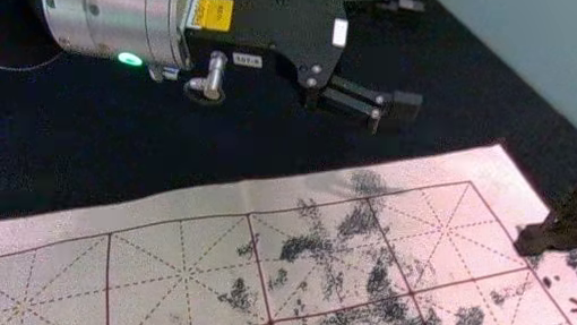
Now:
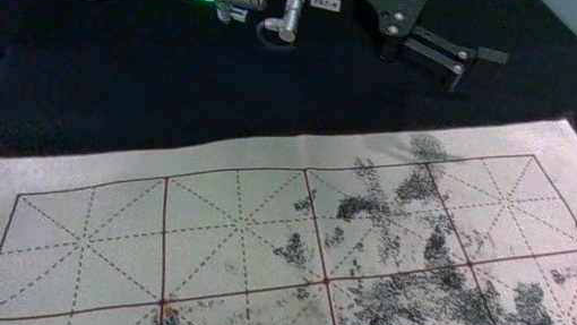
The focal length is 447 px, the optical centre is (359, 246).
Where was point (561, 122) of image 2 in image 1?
[495, 147]
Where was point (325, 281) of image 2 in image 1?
[269, 323]
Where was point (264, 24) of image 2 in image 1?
[189, 84]
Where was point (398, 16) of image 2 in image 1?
[316, 69]
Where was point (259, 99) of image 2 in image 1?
[202, 148]
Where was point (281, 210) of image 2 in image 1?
[224, 256]
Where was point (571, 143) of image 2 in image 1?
[505, 166]
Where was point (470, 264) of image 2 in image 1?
[411, 293]
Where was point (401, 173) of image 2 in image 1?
[342, 210]
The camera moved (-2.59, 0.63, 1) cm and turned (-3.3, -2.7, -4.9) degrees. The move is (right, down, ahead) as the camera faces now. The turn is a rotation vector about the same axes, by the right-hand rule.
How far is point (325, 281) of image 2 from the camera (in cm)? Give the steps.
In image 1: (269, 323)
Lens distortion: small
Without the rotation = (269, 323) rotated by (3.3, 2.7, 4.9) degrees = (286, 289)
Parallax in x = 286 - 325 = -39 px
Pixels from centre = 286 - 359 = -73 px
Depth = (focal length * move right - pixels from centre * move ahead) / parallax = (447 * (-2.59) - (-73) * 1) / (-39) = (-1157.73 - (-73)) / (-39) = -1084.73 / (-39) = 27.8 cm
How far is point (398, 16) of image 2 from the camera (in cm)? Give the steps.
In image 1: (316, 69)
Lens distortion: small
Without the rotation = (316, 69) rotated by (3.3, 2.7, 4.9) degrees = (353, 37)
Parallax in x = 353 - 398 = -45 px
Pixels from centre = 353 - 359 = -6 px
Depth = (focal length * move right - pixels from centre * move ahead) / parallax = (447 * (-2.59) - (-6) * 1) / (-45) = (-1157.73 - (-6)) / (-45) = -1151.73 / (-45) = 25.6 cm
